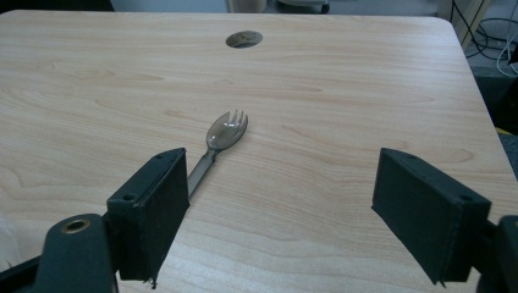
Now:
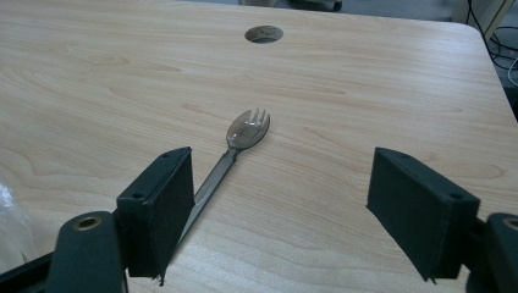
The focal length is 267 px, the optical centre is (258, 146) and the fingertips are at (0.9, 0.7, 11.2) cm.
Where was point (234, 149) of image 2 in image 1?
[213, 150]
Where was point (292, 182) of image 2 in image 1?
[269, 178]
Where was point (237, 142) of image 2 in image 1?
[216, 143]
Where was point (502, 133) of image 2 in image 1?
[472, 119]
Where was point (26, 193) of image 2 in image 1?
[13, 205]
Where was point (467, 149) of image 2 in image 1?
[438, 136]
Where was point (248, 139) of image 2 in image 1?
[227, 140]
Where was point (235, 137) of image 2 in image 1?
[214, 139]
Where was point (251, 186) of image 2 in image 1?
[229, 184]
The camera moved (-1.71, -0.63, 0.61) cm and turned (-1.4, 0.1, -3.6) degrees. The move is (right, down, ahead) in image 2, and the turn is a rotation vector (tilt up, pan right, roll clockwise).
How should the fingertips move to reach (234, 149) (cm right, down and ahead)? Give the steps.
In image 1: (213, 150)
Lens distortion: small
Without the rotation = (213, 150) rotated by (1.4, -0.1, 3.6) degrees = (213, 141)
Disparity in x = 213 − 234 = -21 px
Pixels from centre = 213 − 258 = -45 px
Depth = (focal length × move right − pixels from centre × move ahead) ÷ disparity = (267 × (-1.71) − (-45) × 0.61) ÷ (-21) = (-456.57 − (-27.45)) ÷ (-21) = -429.12 ÷ (-21) = 20.4 cm
Right of the camera = (x − centre x) × depth ÷ focal length = (234 − 258) × 20.4 ÷ 267 = -1.8 cm
Down from the camera = (y − centre y) × depth ÷ focal length = (149 − 146) × 20.4 ÷ 267 = 0.2 cm
From the fingertips = (right, down, depth) − fingertips = (-1.8, 0.2, 20.4) − (0.9, 0.7, 11.2) = (-2.7, -0.5, 9.2) cm
Between the fingers? no
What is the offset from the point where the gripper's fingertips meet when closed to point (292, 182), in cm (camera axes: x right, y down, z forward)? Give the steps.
In image 1: (269, 178)
Lens distortion: small
Without the rotation = (269, 178) rotated by (1.4, -0.1, 3.6) degrees = (267, 172)
Disparity in x = 267 − 292 = -25 px
Pixels from centre = 267 − 258 = 9 px
Depth = (focal length × move right − pixels from centre × move ahead) ÷ disparity = (267 × (-1.71) − 9 × 0.61) ÷ (-25) = (-456.57 − 5.49) ÷ (-25) = -462.06 ÷ (-25) = 18.5 cm
Right of the camera = (x − centre x) × depth ÷ focal length = (292 − 258) × 18.5 ÷ 267 = 2.4 cm
Down from the camera = (y − centre y) × depth ÷ focal length = (182 − 146) × 18.5 ÷ 267 = 2.5 cm
From the fingertips = (right, down, depth) − fingertips = (2.4, 2.5, 18.5) − (0.9, 0.7, 11.2) = (1.5, 1.8, 7.3) cm
Between the fingers? no
